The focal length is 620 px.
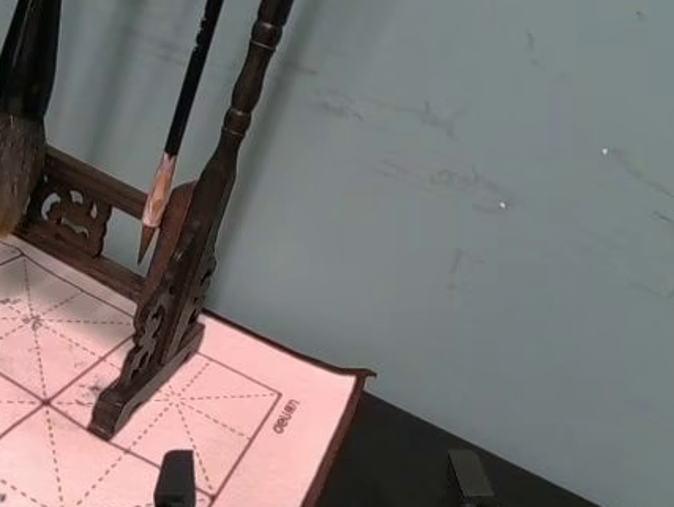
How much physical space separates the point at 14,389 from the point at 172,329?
0.083 metres

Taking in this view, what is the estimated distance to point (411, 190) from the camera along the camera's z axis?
0.381 m

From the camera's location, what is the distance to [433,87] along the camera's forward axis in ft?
1.186

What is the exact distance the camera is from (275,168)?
0.395 metres

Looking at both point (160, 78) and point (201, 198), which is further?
point (160, 78)

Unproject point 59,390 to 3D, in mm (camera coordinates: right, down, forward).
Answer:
(-143, 71, 307)

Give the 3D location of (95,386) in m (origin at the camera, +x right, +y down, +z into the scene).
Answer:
(-0.129, 0.071, 0.321)

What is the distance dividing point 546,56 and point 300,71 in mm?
137

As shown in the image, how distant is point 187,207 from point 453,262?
0.570 ft

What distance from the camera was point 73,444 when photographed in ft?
0.925

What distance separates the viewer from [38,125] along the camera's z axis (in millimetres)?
288

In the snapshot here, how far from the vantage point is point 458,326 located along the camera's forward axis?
399mm

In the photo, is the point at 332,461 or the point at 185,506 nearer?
the point at 185,506

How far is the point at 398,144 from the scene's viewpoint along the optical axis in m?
0.375

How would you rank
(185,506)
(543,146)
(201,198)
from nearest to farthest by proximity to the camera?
(185,506) < (201,198) < (543,146)

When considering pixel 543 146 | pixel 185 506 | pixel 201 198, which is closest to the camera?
pixel 185 506

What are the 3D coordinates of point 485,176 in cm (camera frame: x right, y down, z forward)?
(8.6, -4.5, 37.0)

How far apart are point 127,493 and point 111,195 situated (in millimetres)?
143

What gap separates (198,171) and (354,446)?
20.2cm

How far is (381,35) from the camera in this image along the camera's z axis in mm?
359

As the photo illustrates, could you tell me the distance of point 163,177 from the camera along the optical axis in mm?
283

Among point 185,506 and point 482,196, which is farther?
point 482,196

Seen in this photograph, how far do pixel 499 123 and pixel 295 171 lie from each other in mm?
124
